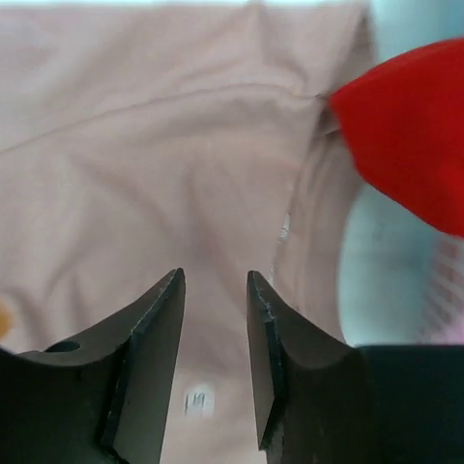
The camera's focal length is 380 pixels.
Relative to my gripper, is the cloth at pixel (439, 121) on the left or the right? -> I'd say right.
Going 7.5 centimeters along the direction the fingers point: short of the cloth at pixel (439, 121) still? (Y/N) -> N
